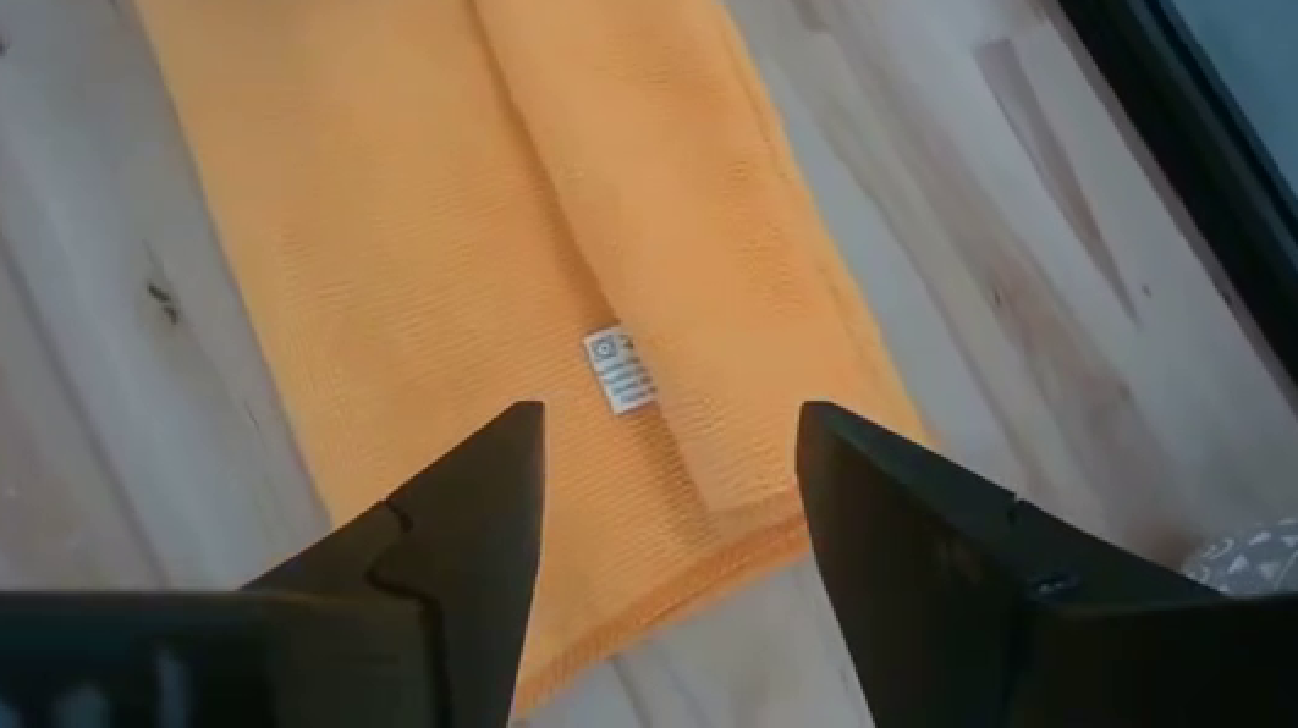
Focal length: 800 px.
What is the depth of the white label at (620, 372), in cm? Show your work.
Actual size: about 2.1 cm
Edges: (601, 330), (637, 408)
Size in pixels = sqrt((637 - 601)^2 + (408 - 330)^2) = 86 px
Depth = focal length * actual size / size in pixels = 800 * 2.1 / 86 = 19.5 cm
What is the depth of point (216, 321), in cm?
18.3
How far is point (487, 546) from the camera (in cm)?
7.2
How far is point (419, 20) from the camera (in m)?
0.21
